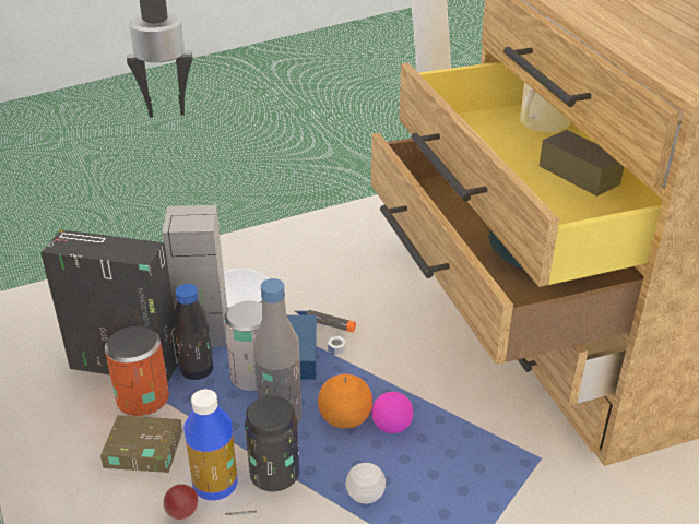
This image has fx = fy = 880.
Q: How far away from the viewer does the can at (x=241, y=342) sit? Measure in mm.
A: 1230 millimetres
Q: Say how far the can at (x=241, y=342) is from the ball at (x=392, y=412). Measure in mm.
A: 230 millimetres
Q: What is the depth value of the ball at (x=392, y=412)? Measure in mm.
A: 1186 millimetres
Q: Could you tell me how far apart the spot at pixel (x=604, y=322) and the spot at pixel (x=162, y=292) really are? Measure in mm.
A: 598 millimetres
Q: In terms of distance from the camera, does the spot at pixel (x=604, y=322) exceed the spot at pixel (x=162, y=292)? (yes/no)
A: no
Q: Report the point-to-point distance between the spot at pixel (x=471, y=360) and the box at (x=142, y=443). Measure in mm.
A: 497 millimetres
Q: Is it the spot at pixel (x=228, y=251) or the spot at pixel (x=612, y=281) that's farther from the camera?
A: the spot at pixel (x=228, y=251)
